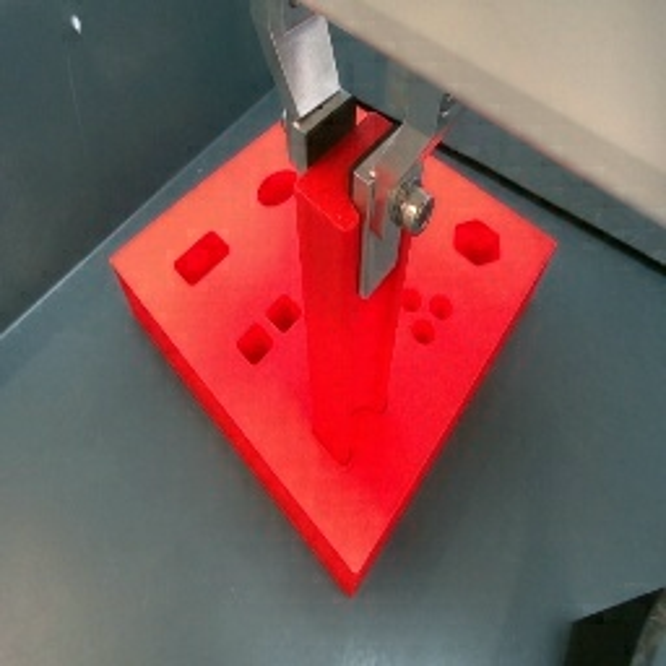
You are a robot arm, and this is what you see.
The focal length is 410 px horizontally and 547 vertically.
How much distance separates the camera from the spot at (433,347)? 25.0 centimetres
If I'm looking through this camera, how far away is the spot at (183,277)? 28.9 centimetres
How much more depth does the spot at (506,266) have than the spot at (394,490)? 7.0 centimetres
Compute the norm of the vector from the spot at (378,479) to the spot at (183,277). 17.4 centimetres
Camera-to-spot at (430,295) range? 26.8 centimetres
At what distance from the camera does the spot at (378,479) appear? 21.2 centimetres
Any idea how far the spot at (199,378) is from the spot at (433,347)? 14.3 centimetres
how about the spot at (199,378), is it farther than 12 centimetres from the camera
True or false? true
